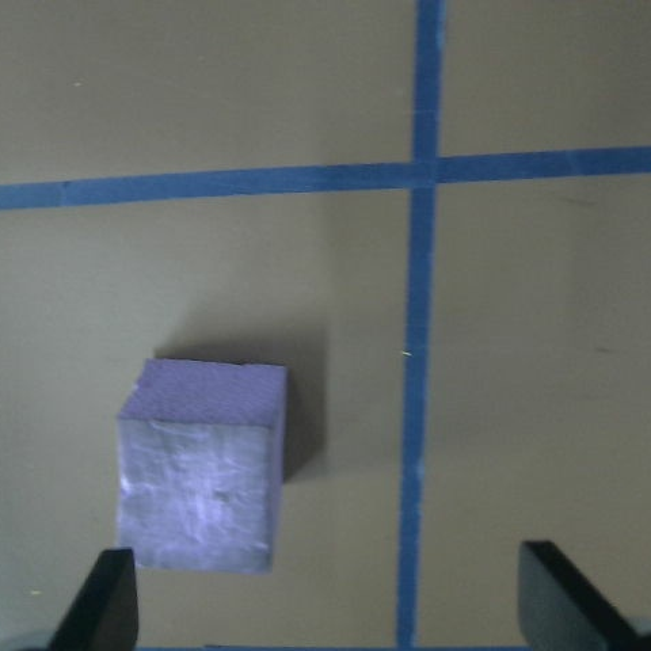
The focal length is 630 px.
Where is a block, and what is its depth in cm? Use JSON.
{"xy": [202, 468], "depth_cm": 22.4}
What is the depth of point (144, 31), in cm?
22.9
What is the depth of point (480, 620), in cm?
31.0
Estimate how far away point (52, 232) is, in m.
0.26
